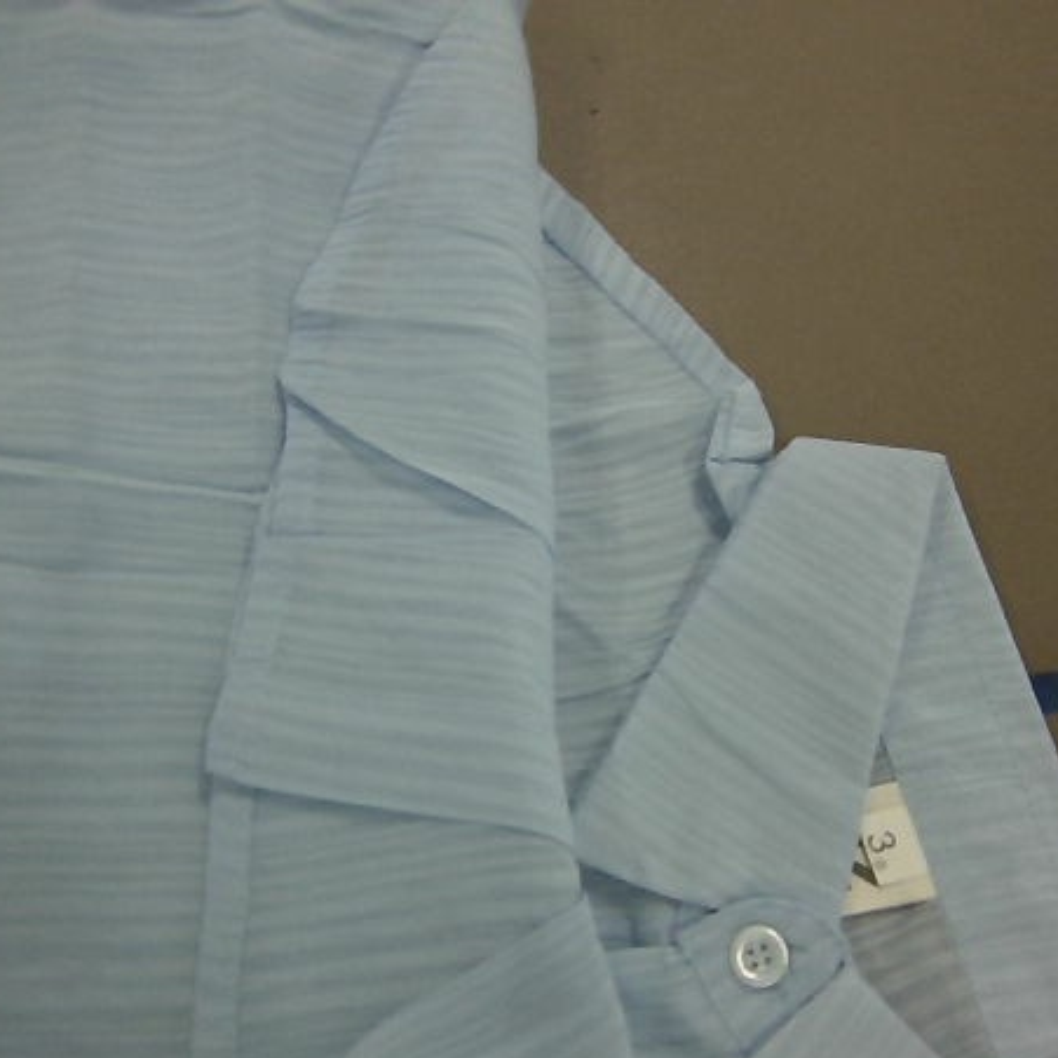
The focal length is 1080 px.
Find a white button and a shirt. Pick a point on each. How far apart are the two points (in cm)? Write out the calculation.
White button: pixel (758, 951), depth: about 22.1 cm
Shirt: pixel (324, 662), depth: about 23.6 cm
Difference in the image plane: about 10.7 cm
Depth difference = 23.6 - 22.1 = 1.5 cm
Total distance = sqrt(difference in the image plane^2 + depth difference^2) = sqrt(10.7^2 + 1.5^2) = 10.8 cm
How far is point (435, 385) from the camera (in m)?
0.268
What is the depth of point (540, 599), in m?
0.246
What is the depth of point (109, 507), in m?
0.243
